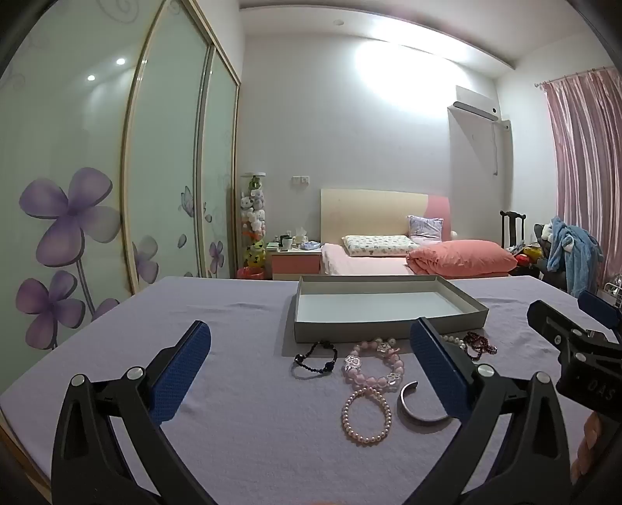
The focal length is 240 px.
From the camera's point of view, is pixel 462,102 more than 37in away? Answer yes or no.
yes
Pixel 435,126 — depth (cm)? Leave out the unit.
221.7
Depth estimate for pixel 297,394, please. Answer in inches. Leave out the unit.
8.6
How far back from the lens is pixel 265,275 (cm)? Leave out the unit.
222.9
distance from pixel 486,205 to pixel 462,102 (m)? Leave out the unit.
1.325
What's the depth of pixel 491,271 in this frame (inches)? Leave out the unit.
47.2
